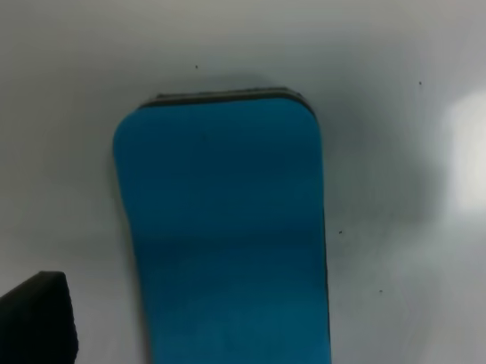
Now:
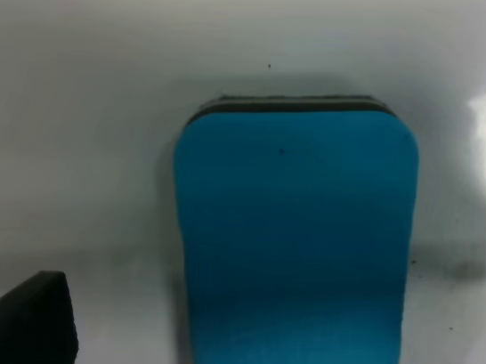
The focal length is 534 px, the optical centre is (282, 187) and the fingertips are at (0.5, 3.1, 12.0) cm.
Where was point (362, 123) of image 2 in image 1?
[275, 111]
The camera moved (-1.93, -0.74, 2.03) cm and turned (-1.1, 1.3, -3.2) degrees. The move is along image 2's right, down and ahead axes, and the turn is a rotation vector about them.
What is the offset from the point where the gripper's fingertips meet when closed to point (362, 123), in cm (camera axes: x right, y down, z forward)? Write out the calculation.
Same point in image 1: (275, 111)
Lens distortion: small
Corrected for the turn = (275, 111) rotated by (1.1, -1.3, 3.2) degrees = (267, 100)
Disparity in x = 267 - 362 = -95 px
Pixels from centre = 267 - 282 = -15 px
Depth = (focal length · move right - pixels from centre · move ahead) / disparity = (534 · (-1.93) - (-15) · 2.03) / (-95) = (-1030.62 - (-30.45)) / (-95) = -1000.17 / (-95) = 10.5 cm
Right of the camera = (x - centre x) · depth / focal length = (362 - 282) · 10.5 / 534 = 1.6 cm
Down from the camera = (y - centre y) · depth / focal length = (123 - 187) · 10.5 / 534 = -1.3 cm
Offset = (right, down, depth) - fingertips = (1.6, -1.3, 10.5) - (0.5, 3.1, 12.0) = (1.1, -4.4, -1.5) cm
Between the fingers? no
